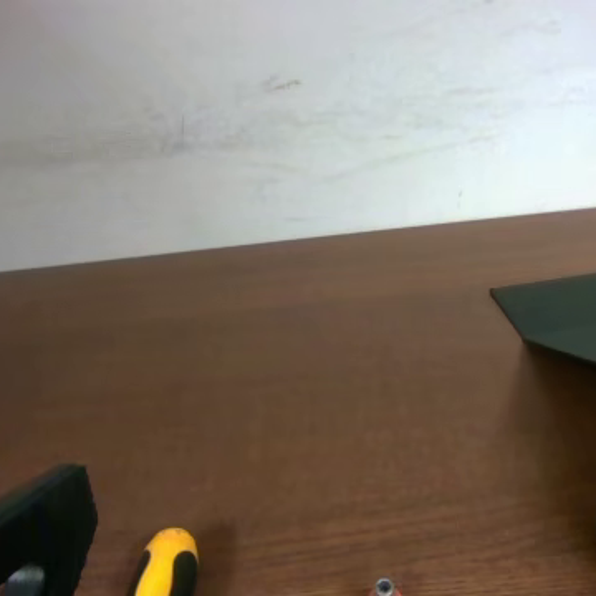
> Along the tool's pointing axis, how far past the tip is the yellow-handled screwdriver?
8.9 centimeters.
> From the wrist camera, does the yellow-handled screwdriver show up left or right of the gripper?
Left.
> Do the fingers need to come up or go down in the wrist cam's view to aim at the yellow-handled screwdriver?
Down.
